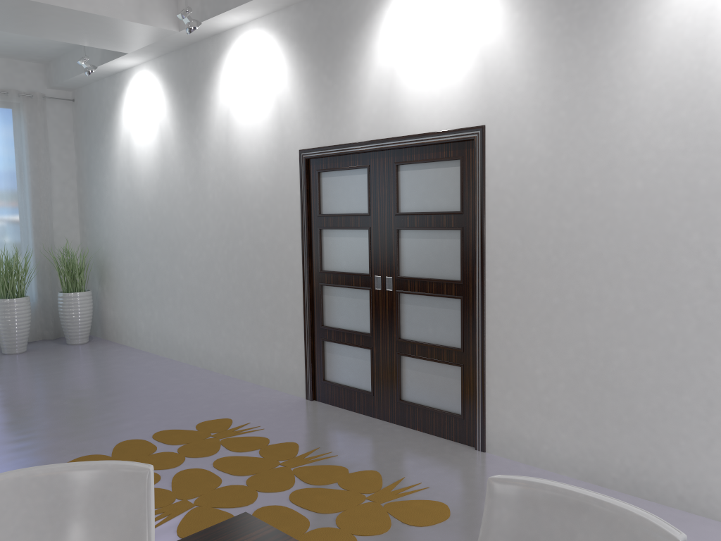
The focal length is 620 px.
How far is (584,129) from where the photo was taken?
11.1ft

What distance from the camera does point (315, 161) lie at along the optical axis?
4.95 metres

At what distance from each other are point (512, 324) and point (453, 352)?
51 centimetres

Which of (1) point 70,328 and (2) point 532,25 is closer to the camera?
(2) point 532,25

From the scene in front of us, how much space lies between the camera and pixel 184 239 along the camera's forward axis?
642 centimetres

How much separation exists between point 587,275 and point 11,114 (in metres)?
7.13

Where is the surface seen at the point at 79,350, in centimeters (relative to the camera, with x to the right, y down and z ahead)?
(-330, 94, 735)

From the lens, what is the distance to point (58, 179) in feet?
26.6

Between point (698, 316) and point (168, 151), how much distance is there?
206 inches

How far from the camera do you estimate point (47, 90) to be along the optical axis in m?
7.95

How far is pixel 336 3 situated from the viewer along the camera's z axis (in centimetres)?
462

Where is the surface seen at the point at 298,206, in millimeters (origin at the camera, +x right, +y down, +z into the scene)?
(-504, -527, 5108)

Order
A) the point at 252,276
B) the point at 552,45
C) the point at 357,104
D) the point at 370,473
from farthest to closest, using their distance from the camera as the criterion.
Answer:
the point at 252,276
the point at 357,104
the point at 370,473
the point at 552,45

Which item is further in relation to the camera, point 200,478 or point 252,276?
point 252,276

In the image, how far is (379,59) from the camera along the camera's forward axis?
14.3ft

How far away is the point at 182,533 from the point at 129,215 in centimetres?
498

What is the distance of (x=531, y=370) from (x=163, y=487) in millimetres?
2246

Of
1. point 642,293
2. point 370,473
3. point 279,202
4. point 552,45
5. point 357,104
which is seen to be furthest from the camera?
point 279,202

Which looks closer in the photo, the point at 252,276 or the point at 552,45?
the point at 552,45

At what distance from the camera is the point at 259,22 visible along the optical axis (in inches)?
208

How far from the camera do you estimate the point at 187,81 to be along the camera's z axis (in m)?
6.15

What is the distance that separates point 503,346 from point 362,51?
2.31 m

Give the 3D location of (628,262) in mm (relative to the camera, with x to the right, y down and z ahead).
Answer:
(1404, -42, 3272)
